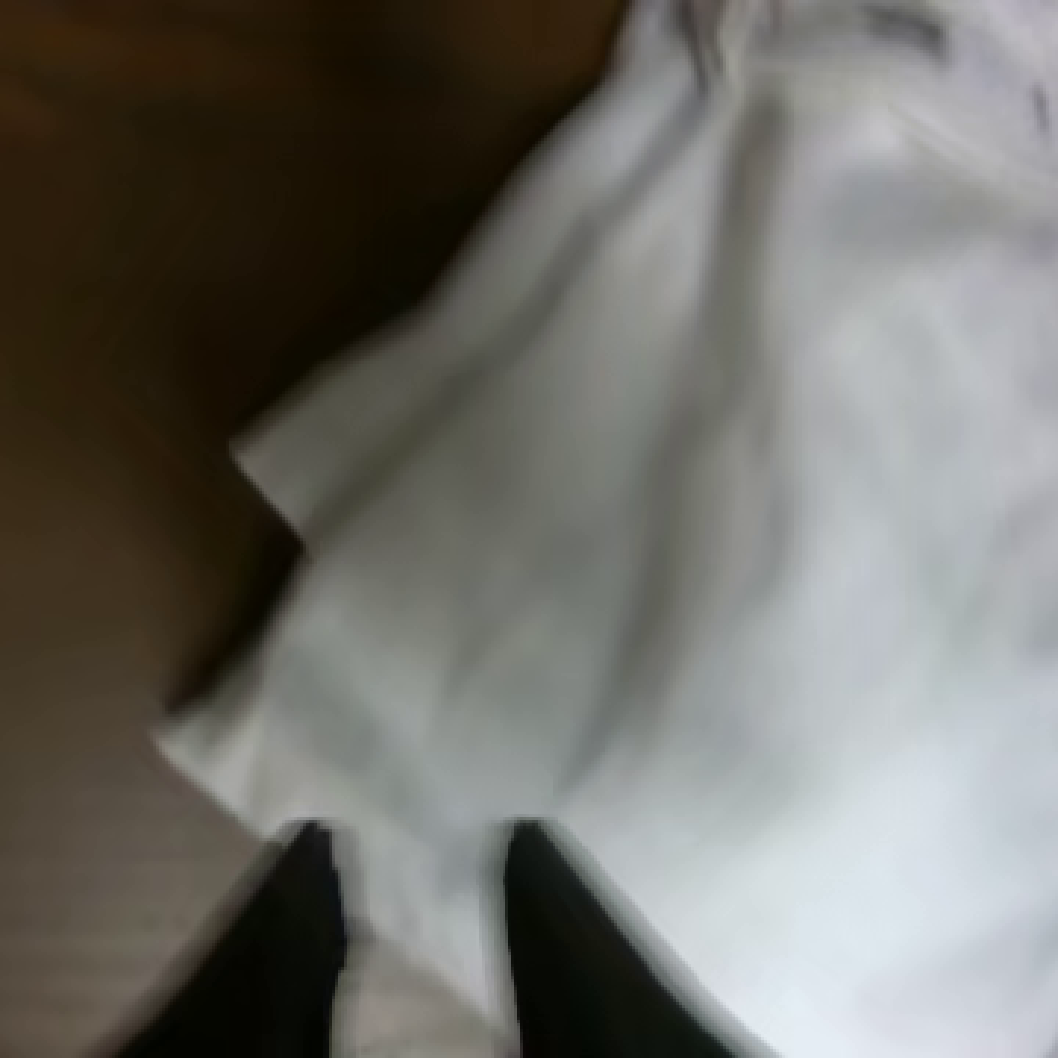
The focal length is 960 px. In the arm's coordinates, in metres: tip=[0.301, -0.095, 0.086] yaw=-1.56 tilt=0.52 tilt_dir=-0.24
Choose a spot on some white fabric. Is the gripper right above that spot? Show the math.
White fabric: pixel (818, 501)
Where the gripper would land: (352, 720)
Error right in the picture: about 0.091 m
Error up in the picture: about 0.044 m
Picture right, in the arm's axes = (cos(yaw), sin(yaw)) = (cos(-1.56), sin(-1.56)) = (0.011, -1.000)
Picture up, in the arm's axes = (-sin(yaw), cos(yaw)) = (1.000, 0.011)
Move = error right * picture right + error up * picture up = 0.091 * (0.011, -1.000) + 0.044 * (1.000, 0.011) = (0.045, -0.091) m
Target = tip + move = (0.301, -0.095) + (0.045, -0.091) = (0.346, -0.186) m
Length of the move = sqrt(0.045^2 + (-0.091)^2) = 0.102 m
Lined up (within 0.02 m)? 0.102 >= 0.02, so no
